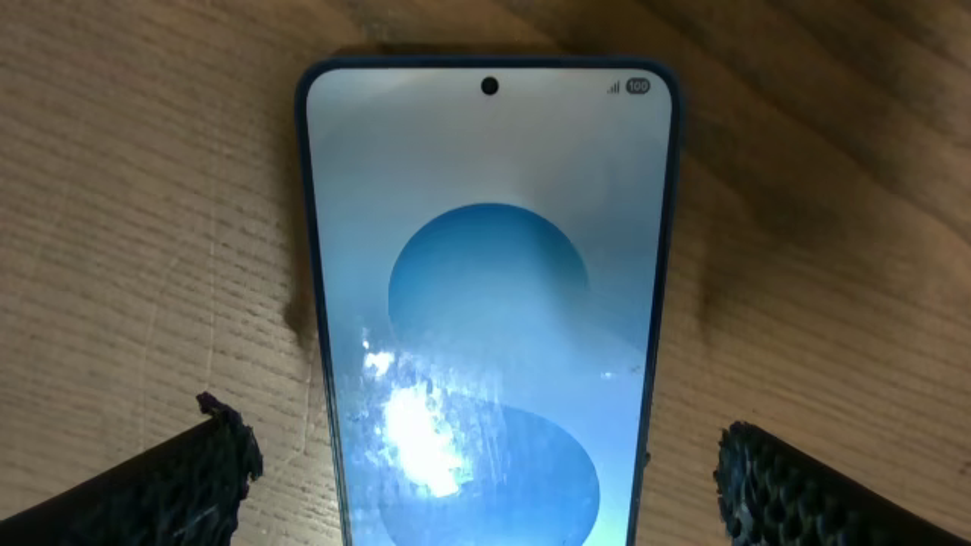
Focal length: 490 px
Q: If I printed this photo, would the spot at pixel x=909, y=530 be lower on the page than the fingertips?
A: Yes.
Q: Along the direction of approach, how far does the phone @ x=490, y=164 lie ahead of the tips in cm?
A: Roughly 2.8 centimetres.
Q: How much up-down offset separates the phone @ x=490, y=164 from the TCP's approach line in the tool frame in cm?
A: 4.8 centimetres up.
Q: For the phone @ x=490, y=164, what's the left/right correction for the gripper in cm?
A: 0.1 centimetres right.
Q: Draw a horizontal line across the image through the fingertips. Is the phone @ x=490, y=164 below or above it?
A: Above.
